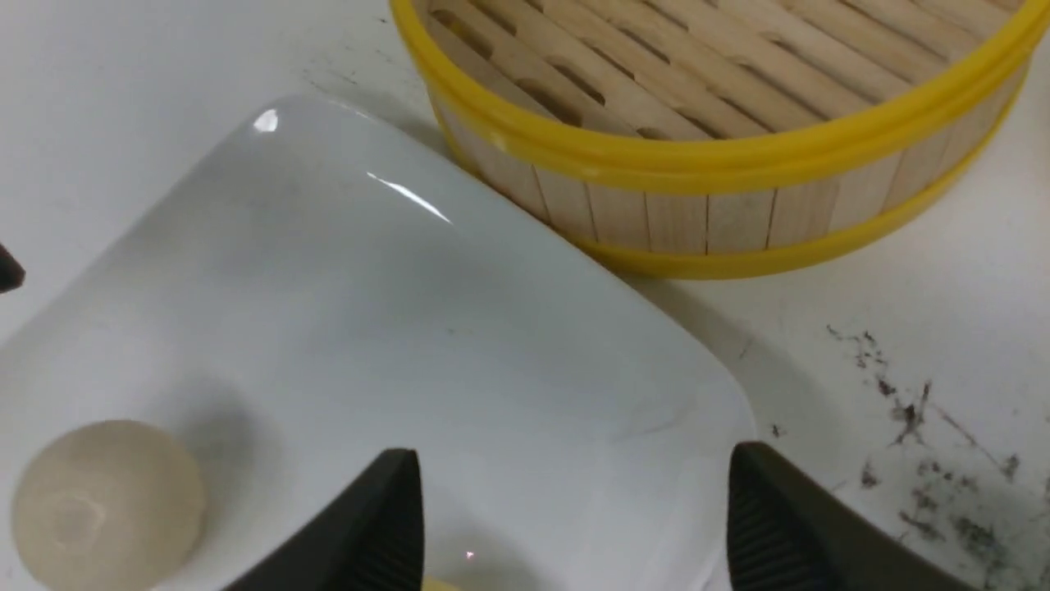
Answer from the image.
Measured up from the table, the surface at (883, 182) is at 37 mm.
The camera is 236 mm above the table.
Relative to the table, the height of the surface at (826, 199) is 40 mm.
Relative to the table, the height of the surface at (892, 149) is 54 mm.
